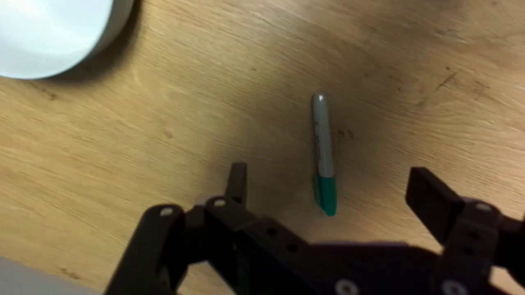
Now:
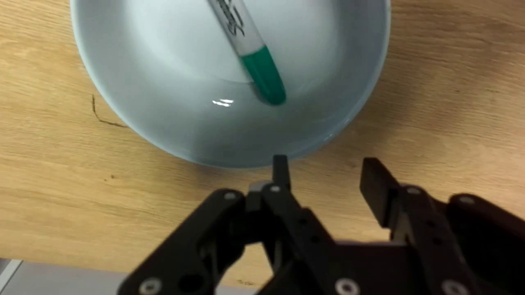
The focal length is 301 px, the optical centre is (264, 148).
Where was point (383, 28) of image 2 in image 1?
out of view
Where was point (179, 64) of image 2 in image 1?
out of view
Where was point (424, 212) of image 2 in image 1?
on the gripper
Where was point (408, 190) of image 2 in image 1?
on the gripper
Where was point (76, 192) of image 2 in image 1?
out of view
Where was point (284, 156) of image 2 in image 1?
moved
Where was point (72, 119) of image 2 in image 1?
out of view
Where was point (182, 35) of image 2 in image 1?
out of view
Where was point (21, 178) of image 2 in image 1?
out of view
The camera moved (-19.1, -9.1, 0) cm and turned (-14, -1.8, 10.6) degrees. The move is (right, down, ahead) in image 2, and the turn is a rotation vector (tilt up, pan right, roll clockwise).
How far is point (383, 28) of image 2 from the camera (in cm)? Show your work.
Same point in image 1: out of view, so can't triangulate
Depth by eye ≈ 16.8 cm
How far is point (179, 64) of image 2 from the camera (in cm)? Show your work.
Same point in image 1: out of view, so can't triangulate
Depth by eye ≈ 23.4 cm
